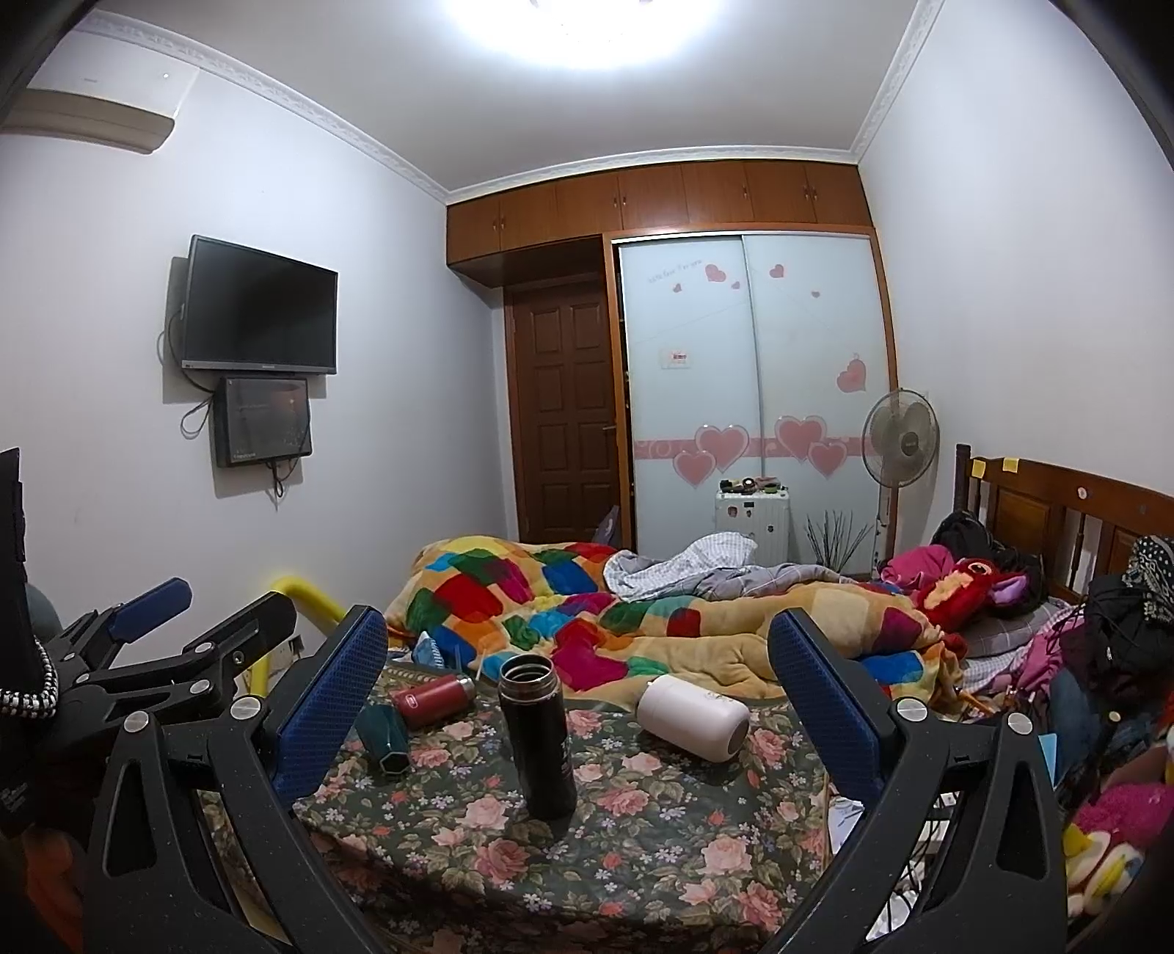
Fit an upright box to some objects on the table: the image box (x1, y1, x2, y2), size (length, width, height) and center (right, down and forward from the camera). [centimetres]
1. black bottle: [498, 654, 577, 820], [5.7, 4.0, 20.1], [-4.4, 28.6, 41.1] cm

